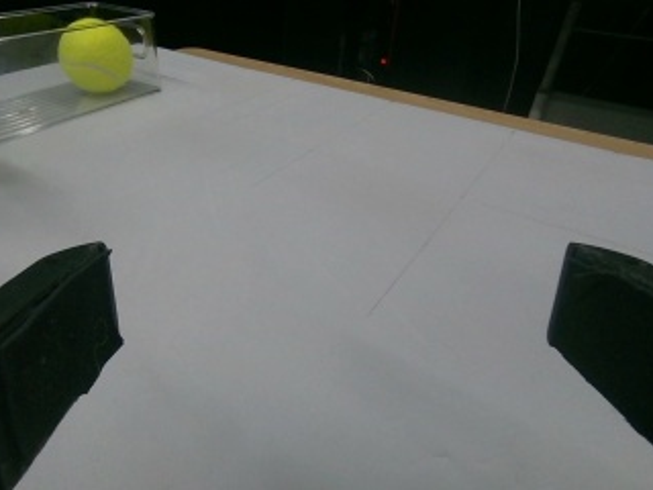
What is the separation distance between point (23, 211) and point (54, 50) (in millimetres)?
159

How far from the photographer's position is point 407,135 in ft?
1.25

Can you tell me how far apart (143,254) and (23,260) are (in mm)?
61

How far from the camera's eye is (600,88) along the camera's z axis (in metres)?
1.38

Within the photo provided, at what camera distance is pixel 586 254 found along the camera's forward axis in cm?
8.6

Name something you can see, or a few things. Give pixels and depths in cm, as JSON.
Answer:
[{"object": "tray", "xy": [17, 109], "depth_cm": 32.9}]

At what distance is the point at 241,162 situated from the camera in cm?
32.6

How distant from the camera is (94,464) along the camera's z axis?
0.14m

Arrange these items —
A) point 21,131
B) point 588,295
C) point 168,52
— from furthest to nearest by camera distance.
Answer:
point 168,52 → point 21,131 → point 588,295

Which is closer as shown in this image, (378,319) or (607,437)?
(607,437)

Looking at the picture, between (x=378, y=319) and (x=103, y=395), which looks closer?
(x=103, y=395)

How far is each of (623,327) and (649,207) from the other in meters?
0.28

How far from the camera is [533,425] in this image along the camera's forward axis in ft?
0.55

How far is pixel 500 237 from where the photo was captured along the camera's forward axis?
0.27 m

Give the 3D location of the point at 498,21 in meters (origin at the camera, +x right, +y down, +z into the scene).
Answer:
(0.536, -0.698, 1.418)

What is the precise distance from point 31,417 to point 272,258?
0.18 meters

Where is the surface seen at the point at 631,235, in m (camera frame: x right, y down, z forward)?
(0.182, -0.006, 0.277)

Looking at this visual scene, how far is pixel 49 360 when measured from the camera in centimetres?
6.5
